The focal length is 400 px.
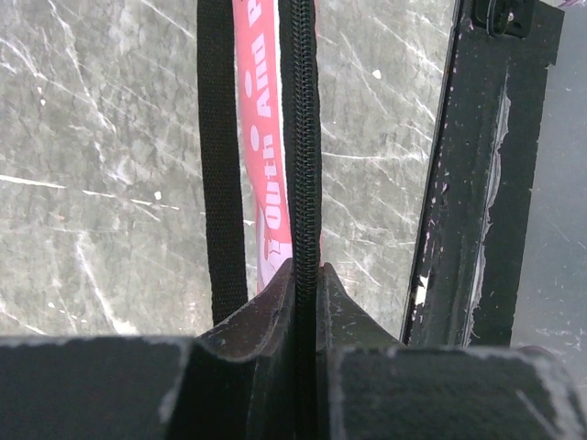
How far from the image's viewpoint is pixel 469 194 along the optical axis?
40.9 centimetres

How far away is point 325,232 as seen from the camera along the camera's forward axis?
388 mm

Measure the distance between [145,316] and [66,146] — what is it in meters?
0.16

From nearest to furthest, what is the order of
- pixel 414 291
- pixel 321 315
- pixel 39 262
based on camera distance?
pixel 321 315
pixel 39 262
pixel 414 291

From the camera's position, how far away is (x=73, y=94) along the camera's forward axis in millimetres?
360

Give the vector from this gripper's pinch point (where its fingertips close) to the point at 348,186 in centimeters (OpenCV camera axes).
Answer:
(4.9, -5.2, 24.3)

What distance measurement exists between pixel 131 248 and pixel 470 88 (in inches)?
14.80

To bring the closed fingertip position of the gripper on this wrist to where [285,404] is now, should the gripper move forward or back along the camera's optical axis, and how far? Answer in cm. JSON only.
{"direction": "back", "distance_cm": 8.2}

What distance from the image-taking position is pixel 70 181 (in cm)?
35.8

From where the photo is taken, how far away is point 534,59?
0.42 meters

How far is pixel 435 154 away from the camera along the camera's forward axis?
0.41m

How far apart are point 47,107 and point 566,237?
1.765 feet

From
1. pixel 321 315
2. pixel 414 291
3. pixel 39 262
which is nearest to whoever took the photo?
pixel 321 315

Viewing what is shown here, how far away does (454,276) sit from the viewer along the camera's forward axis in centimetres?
40.5

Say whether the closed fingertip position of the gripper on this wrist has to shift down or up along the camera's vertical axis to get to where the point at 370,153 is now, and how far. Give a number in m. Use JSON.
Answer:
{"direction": "up", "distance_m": 0.086}

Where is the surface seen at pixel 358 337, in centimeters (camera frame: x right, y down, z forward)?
(1.3, 2.3, 7.8)

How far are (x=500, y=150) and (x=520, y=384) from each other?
17.43 inches

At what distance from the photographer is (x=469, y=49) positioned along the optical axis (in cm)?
41.1

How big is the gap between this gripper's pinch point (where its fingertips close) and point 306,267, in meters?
0.03

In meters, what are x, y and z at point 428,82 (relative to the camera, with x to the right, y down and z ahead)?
(0.143, -0.145, 0.406)

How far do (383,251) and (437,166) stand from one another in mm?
108

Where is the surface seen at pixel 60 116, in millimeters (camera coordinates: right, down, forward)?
(-200, -89, 358)

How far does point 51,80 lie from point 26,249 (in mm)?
147

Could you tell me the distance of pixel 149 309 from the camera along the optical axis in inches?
14.37

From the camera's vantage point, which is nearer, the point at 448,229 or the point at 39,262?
the point at 39,262

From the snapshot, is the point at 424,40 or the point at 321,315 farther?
the point at 424,40
